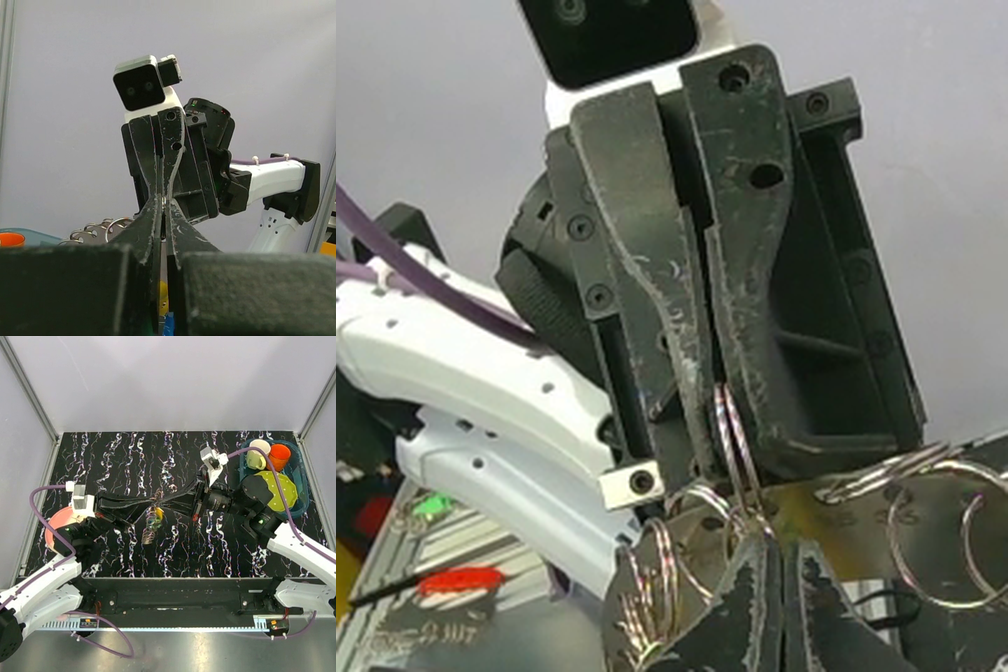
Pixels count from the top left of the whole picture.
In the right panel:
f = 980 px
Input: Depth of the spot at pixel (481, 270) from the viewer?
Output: 79 cm.
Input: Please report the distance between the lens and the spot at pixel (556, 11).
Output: 26 cm.
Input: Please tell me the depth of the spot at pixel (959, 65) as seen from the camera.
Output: 66 cm.
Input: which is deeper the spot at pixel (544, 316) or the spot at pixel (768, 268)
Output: The spot at pixel (544, 316).
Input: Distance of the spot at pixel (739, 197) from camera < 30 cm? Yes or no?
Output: Yes.
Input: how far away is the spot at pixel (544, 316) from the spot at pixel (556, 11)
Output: 11 cm.
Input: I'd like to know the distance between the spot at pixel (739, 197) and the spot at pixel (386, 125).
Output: 58 cm.
